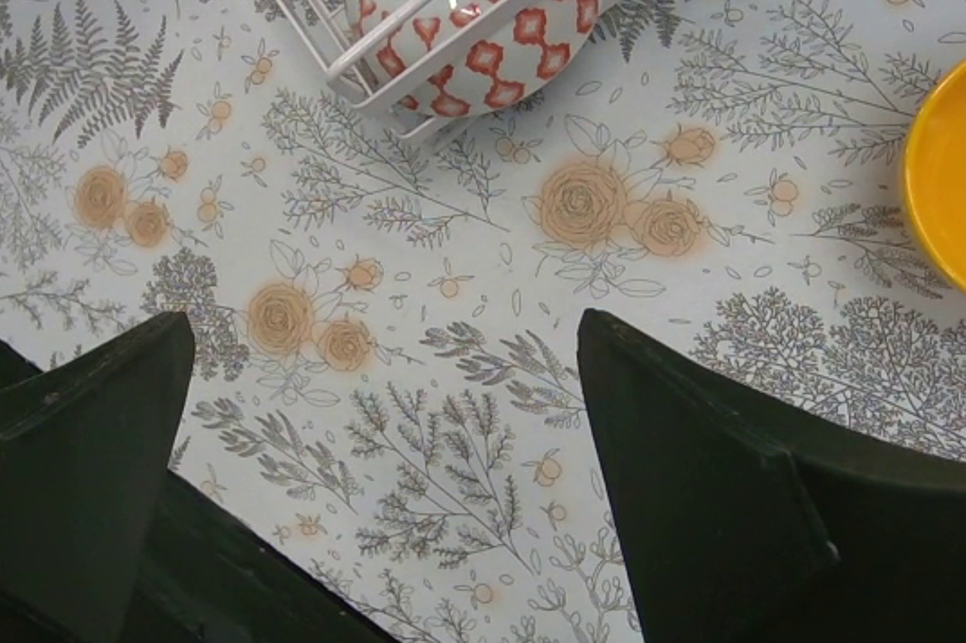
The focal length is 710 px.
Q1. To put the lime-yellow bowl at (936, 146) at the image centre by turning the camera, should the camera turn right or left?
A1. right

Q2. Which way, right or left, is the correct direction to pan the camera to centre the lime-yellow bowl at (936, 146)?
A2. right

